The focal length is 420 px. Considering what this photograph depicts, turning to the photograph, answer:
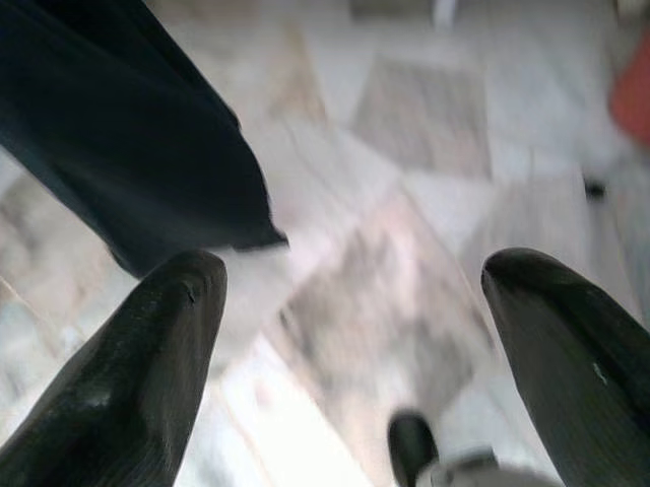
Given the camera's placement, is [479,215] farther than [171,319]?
Yes

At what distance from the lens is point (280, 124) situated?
84.4 centimetres

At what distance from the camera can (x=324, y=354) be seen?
0.68m

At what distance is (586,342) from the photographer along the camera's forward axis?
0.210ft

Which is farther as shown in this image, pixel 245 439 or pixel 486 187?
pixel 486 187

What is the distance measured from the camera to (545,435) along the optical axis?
7.9 centimetres

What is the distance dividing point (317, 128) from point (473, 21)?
421 mm

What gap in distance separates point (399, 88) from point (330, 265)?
40.5 centimetres

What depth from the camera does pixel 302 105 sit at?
0.85 meters

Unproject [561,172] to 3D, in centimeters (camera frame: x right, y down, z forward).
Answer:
(44.4, -13.8, 79.3)

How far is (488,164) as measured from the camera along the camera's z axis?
2.604ft

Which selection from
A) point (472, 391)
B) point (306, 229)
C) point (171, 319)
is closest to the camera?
point (171, 319)

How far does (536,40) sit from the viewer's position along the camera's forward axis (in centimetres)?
87.2

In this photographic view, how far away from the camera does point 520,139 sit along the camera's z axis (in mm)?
813

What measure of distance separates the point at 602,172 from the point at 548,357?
88.5 cm

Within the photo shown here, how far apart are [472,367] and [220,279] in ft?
2.10

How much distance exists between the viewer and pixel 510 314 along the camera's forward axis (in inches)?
3.52

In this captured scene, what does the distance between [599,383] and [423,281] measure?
25.97 inches

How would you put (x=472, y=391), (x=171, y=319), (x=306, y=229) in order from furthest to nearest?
(x=306, y=229)
(x=472, y=391)
(x=171, y=319)

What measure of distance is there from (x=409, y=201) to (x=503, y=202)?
0.17 m

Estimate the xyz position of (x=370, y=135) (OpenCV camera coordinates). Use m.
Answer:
(0.079, -0.218, 0.824)

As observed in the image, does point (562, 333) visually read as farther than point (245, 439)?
No

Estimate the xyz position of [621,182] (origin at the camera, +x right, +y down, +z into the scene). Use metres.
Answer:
(0.557, -0.121, 0.791)
